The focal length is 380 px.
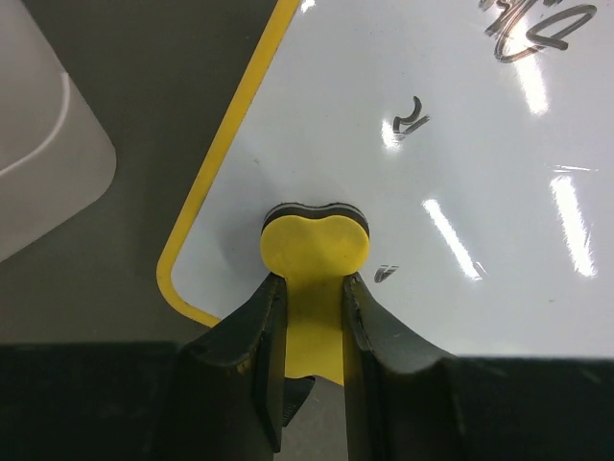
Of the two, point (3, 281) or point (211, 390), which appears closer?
point (211, 390)

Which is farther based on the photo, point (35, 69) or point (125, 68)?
point (125, 68)

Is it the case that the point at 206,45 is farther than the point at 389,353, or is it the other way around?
the point at 206,45

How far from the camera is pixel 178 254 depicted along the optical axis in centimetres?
14.8

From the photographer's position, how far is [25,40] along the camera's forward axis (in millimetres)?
83

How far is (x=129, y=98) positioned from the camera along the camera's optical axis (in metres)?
0.182

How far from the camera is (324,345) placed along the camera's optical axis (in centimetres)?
13.8

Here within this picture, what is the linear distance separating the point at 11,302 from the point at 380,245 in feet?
0.525

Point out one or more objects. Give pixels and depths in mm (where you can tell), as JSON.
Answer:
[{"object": "yellow eraser", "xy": [316, 245], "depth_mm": 130}, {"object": "board", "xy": [451, 192]}]

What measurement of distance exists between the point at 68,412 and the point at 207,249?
0.376ft

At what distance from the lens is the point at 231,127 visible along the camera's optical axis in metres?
0.129

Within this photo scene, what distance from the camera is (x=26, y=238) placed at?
0.156m

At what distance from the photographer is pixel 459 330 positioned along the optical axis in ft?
0.541

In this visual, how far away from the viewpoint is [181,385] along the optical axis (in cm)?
3.9

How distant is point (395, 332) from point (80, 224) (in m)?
0.154

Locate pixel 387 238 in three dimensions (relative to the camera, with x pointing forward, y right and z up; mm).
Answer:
(151, 30, -3)

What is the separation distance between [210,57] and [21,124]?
12.3cm

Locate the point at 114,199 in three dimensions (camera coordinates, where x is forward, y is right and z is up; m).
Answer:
(0.177, -0.094, 0.015)
